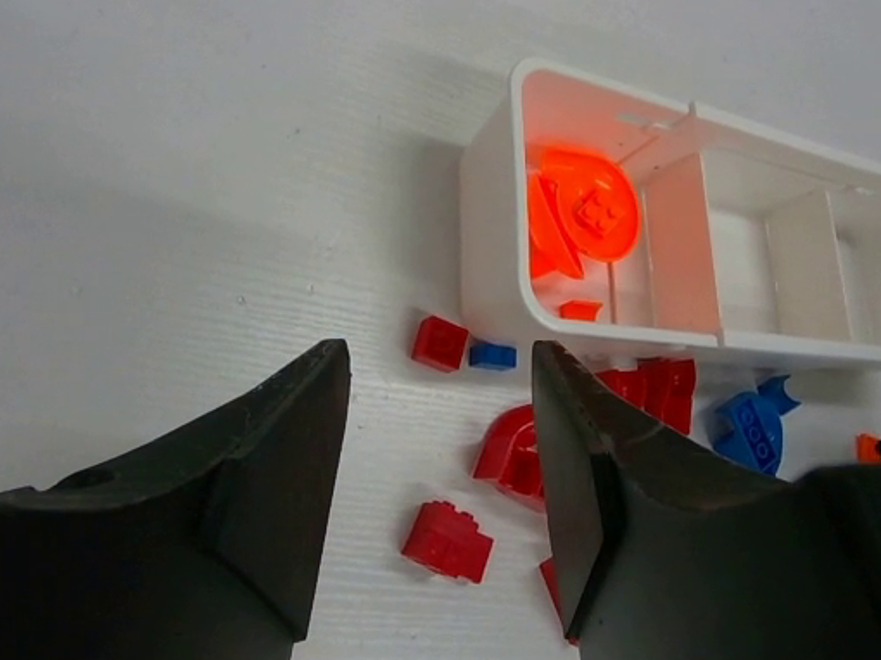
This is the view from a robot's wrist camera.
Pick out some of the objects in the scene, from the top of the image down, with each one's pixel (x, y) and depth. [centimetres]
orange round plastic piece: [596, 204], 28.8 cm
orange round plastic piece: [553, 251], 27.0 cm
orange plastic block: [541, 265], 26.9 cm
orange plastic block: [583, 310], 28.9 cm
red plastic block: [439, 344], 24.9 cm
blue plastic block: [482, 355], 25.7 cm
red plastic block: [671, 384], 28.8 cm
blue plastic block: [773, 391], 33.3 cm
blue plastic toy: [752, 437], 29.8 cm
red plastic block: [508, 460], 24.2 cm
red plastic block: [443, 539], 22.6 cm

